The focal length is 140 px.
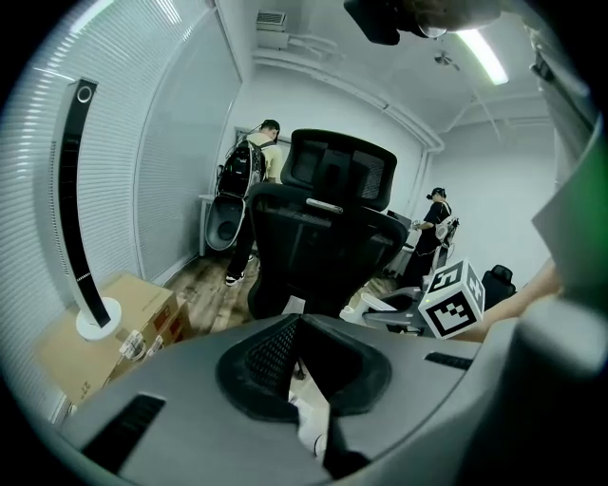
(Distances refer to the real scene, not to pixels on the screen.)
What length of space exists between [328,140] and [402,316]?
1.260 feet

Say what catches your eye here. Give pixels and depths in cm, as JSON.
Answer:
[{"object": "black office chair", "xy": [323, 228], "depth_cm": 40.2}]

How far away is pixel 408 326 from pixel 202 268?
70.06 inches

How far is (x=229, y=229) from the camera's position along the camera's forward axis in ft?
3.442

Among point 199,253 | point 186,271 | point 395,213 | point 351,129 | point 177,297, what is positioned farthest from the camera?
point 395,213

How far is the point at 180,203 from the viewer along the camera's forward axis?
1109 mm

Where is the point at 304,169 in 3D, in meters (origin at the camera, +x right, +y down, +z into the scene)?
(0.010, -0.214, 0.390)

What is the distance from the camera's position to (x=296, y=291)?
512 millimetres

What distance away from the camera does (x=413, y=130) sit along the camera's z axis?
1743 mm

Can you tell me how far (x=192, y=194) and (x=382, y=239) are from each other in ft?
5.606

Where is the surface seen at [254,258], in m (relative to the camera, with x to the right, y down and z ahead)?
(-0.659, 0.224, 1.953)

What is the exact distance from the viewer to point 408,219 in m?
2.228

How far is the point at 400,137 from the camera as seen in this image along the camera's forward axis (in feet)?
6.303

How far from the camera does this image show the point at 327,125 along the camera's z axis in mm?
1796

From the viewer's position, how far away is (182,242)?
4.208 ft

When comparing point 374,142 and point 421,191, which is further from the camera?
point 421,191

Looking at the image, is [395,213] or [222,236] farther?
[395,213]

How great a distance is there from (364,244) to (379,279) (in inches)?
99.93
